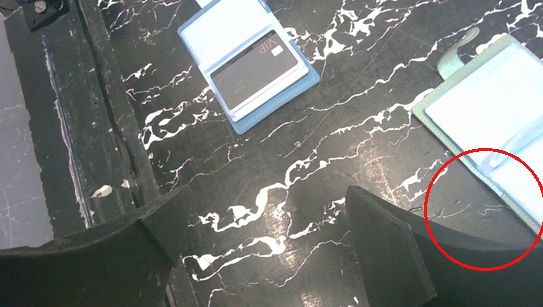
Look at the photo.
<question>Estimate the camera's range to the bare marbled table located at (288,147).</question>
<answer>around 282 millimetres</answer>
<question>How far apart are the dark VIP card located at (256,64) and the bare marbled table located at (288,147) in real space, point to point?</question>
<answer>around 95 millimetres</answer>
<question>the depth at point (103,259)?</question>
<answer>around 71 millimetres</answer>
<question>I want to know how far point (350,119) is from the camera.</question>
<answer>around 270 millimetres</answer>
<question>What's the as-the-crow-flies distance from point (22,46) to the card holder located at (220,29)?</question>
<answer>around 330 millimetres</answer>
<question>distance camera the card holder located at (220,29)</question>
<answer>around 313 millimetres</answer>
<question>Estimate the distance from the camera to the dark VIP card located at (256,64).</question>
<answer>around 292 millimetres</answer>
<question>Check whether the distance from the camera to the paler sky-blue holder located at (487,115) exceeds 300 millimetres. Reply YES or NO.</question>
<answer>NO</answer>
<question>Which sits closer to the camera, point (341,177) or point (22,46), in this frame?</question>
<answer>point (341,177)</answer>
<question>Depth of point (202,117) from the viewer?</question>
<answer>around 313 millimetres</answer>
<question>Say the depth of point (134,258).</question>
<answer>around 87 millimetres</answer>
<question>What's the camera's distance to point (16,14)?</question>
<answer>around 425 millimetres</answer>
